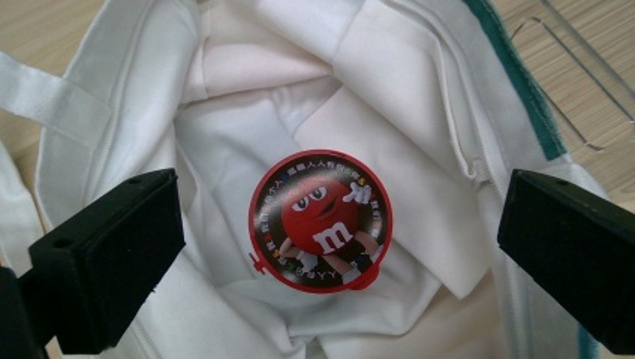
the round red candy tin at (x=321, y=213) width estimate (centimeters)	6.3
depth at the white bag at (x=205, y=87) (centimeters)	22.0
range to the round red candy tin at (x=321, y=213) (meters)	0.142
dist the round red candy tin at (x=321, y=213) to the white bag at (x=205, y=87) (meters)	0.135
